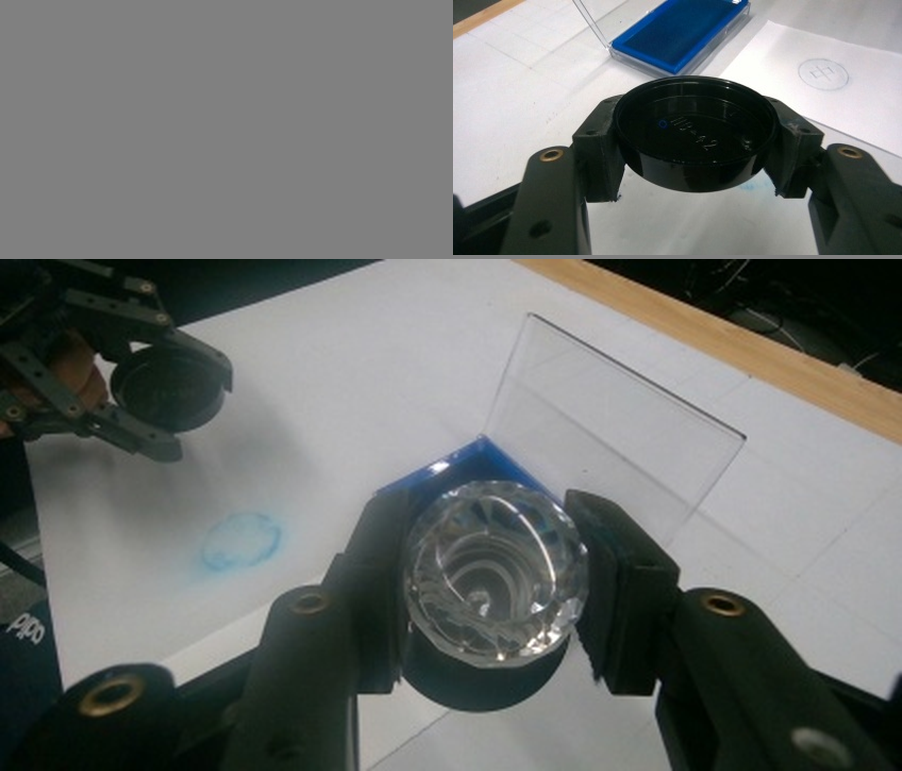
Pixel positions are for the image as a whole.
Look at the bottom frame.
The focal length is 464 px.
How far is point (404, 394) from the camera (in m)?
0.373
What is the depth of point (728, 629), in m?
0.063
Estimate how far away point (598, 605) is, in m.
0.083
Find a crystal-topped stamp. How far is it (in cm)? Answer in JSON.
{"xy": [494, 577], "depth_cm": 8.6}
